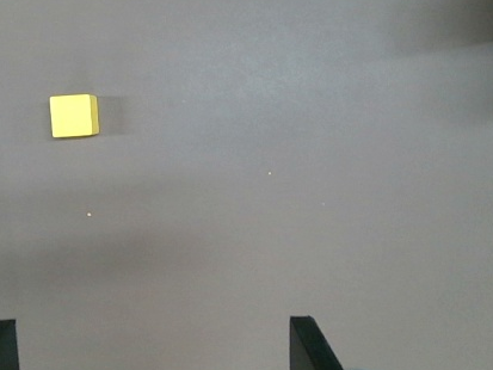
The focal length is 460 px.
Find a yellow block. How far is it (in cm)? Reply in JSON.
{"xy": [74, 111], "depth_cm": 55.9}
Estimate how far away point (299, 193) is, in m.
0.613
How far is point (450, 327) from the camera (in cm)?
62.4
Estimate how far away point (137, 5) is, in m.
0.596
